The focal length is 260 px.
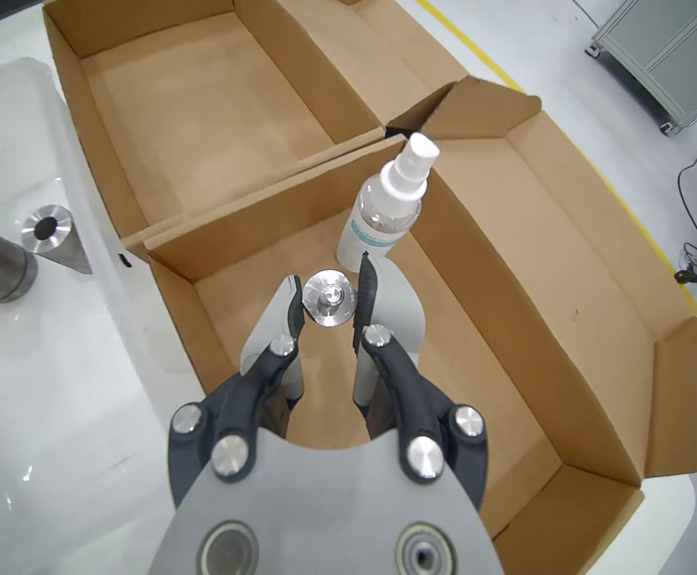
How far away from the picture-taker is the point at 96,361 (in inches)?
7.84

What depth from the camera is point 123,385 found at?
0.648 feet

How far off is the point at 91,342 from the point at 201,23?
396mm

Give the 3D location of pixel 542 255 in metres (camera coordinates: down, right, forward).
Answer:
(-0.019, 0.182, 0.223)

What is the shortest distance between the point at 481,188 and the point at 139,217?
298mm

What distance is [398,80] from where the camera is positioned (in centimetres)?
29.1

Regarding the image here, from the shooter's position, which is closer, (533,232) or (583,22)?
(533,232)

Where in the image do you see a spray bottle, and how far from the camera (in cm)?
(387, 200), 14.3 cm

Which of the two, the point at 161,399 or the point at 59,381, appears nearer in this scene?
the point at 161,399

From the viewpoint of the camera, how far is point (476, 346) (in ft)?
0.788

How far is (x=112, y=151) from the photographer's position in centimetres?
23.9

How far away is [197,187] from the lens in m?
0.247

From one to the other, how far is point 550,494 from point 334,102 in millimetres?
406

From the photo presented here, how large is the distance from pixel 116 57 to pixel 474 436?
0.475 m

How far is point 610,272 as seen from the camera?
29.0cm

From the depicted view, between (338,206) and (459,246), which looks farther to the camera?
(338,206)

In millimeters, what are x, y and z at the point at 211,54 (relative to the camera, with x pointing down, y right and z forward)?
(-267, -154, 297)

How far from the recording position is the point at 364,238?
0.576 ft
